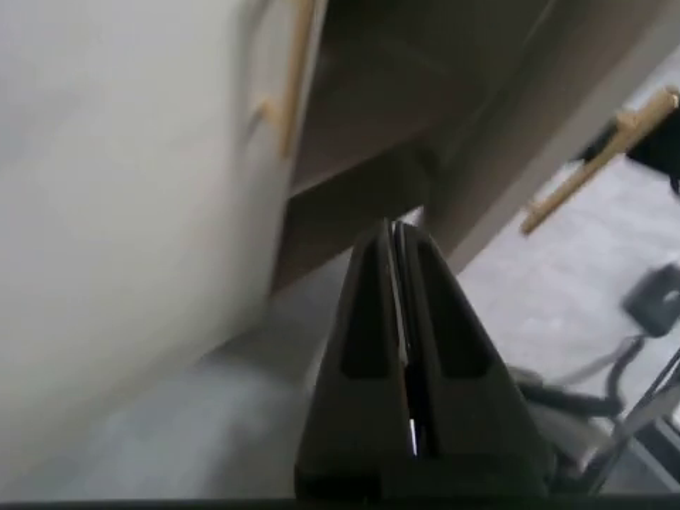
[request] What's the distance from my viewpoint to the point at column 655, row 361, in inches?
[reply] 41.5 in or so.
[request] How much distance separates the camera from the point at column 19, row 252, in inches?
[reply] 12.9 in or so.
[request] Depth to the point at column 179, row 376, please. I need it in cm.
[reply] Maybe 81.6 cm.
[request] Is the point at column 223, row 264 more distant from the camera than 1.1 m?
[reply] No
